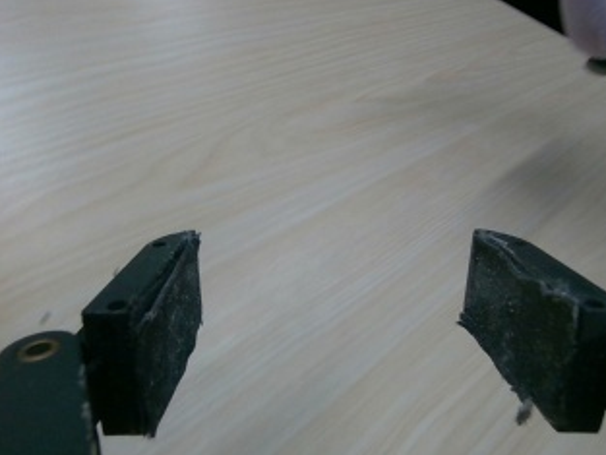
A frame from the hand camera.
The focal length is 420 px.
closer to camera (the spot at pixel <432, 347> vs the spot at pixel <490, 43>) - The spot at pixel <432, 347>.
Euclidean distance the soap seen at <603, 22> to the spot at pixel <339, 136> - 15.3 centimetres.
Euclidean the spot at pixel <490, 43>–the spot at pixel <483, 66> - 6.5 centimetres.
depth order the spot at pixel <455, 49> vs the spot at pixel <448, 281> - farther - The spot at pixel <455, 49>.
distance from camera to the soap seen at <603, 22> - 20.1 centimetres.
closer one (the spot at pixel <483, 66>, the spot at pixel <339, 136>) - The spot at pixel <339, 136>.
